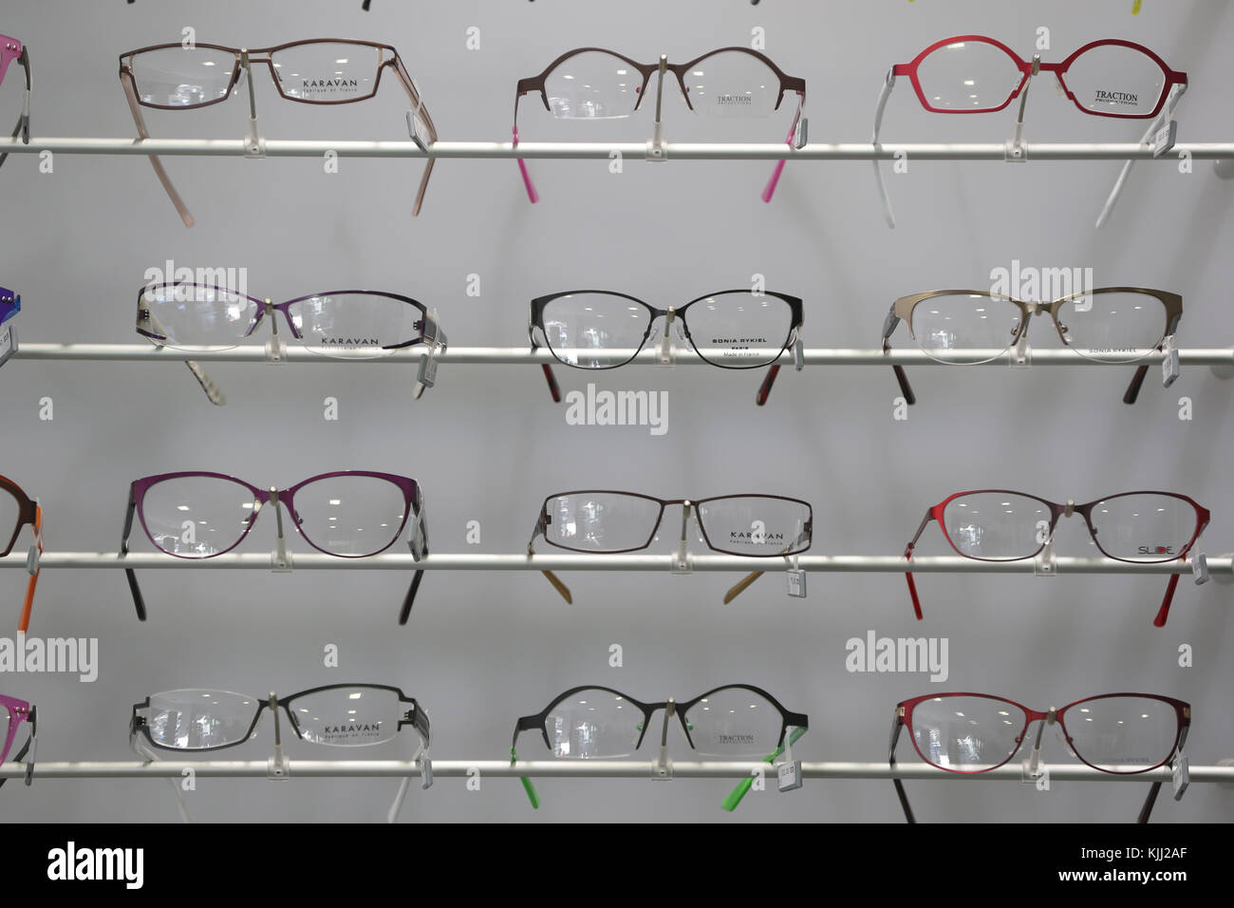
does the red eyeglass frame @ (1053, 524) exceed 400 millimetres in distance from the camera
yes
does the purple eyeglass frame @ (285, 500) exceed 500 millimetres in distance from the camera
yes
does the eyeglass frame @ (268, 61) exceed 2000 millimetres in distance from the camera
no
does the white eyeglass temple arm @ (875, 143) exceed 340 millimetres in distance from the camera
yes
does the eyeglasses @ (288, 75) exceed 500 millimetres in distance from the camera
yes
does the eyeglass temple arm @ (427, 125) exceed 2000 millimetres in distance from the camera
no
